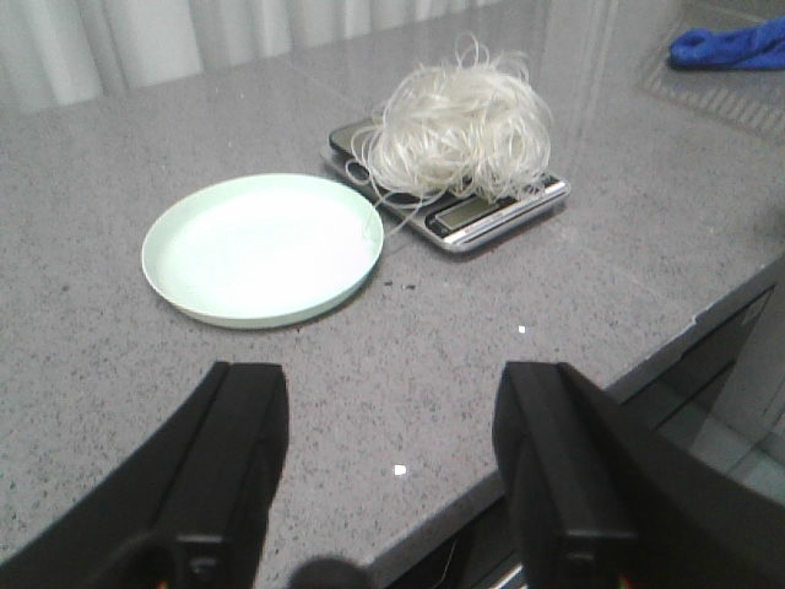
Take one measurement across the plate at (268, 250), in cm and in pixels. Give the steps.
Real size: about 17.8 cm
Edge pixels: (143, 264), (383, 238)
Size in the image = sqrt((383 - 143)^2 + (264 - 238)^2) = 241 px
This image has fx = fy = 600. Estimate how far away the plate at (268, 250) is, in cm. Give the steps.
Depth = focal length * real size / size in the image = 600 * 17.8 / 241 = 44.3 cm
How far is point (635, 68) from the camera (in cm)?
78.8
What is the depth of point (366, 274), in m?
0.43
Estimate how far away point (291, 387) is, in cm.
37.8
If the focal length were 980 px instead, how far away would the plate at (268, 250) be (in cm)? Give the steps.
Depth = focal length * real size / size in the image = 980 * 17.8 / 241 = 72.4 cm
